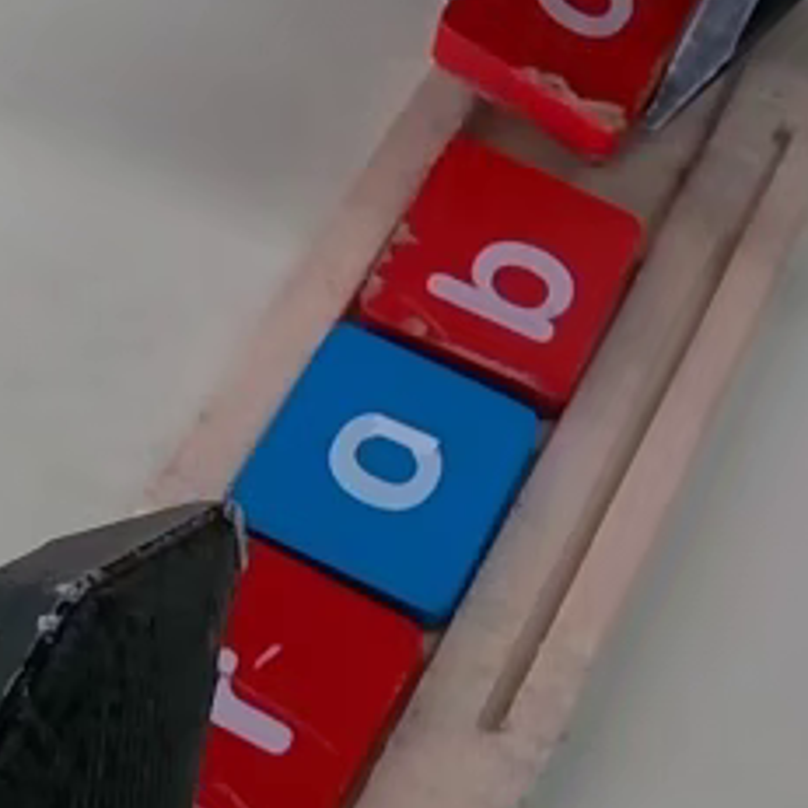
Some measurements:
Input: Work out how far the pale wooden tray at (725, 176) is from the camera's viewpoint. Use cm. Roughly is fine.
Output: 21 cm from the camera.
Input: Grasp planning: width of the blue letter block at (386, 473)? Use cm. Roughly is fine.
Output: roughly 3 cm
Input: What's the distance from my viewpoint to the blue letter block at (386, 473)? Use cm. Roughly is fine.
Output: Roughly 18 cm.
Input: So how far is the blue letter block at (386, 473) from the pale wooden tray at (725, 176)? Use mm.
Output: 71 mm
